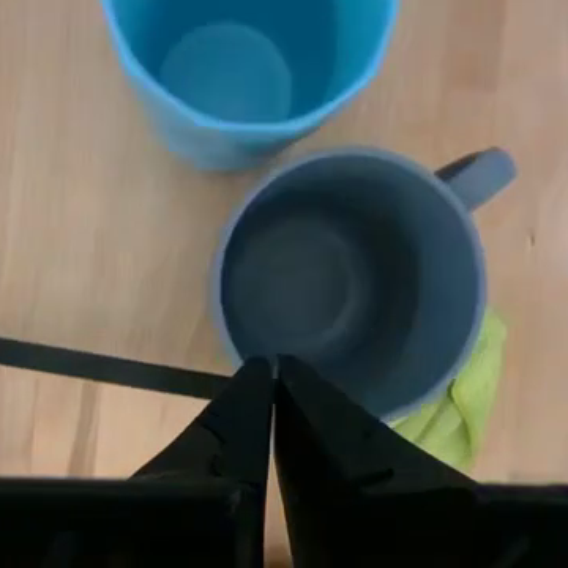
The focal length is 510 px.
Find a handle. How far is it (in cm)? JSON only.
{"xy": [477, 174], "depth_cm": 17.2}
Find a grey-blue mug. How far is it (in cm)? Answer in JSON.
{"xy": [351, 265], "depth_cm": 23.6}
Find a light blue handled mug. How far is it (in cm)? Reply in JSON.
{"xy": [245, 68], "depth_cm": 24.0}
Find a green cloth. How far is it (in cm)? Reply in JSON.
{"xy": [445, 426], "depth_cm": 38.3}
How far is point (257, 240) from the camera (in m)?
0.24
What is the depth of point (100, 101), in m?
0.24
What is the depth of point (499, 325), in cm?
38.1
